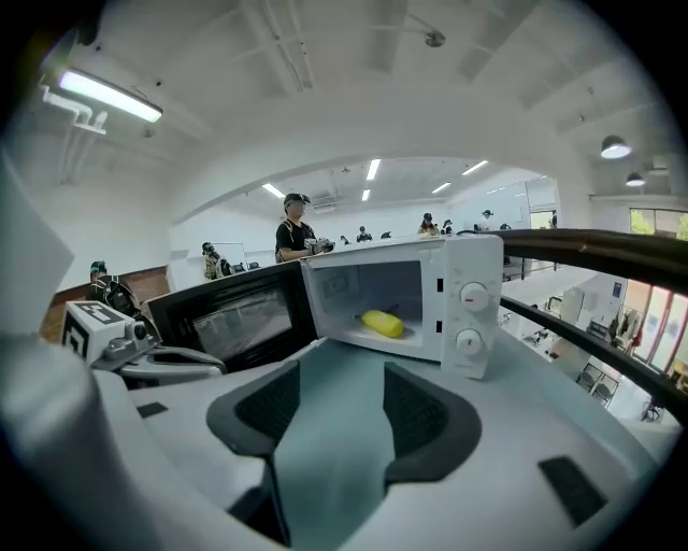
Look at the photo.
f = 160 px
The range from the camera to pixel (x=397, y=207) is 502.5 centimeters.
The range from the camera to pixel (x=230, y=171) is 186.4 centimeters.
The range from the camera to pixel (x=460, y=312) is 22.0 centimeters.
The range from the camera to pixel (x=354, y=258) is 33.0 centimeters.
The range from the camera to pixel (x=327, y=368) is 34.6 centimeters.
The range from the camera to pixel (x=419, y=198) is 495.2 centimeters.
